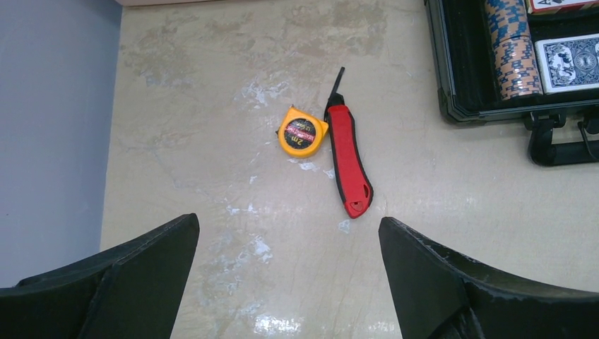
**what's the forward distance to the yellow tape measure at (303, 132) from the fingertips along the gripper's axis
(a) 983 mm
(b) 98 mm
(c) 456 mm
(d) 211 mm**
d

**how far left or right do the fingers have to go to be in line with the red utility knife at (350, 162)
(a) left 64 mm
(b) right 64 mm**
b

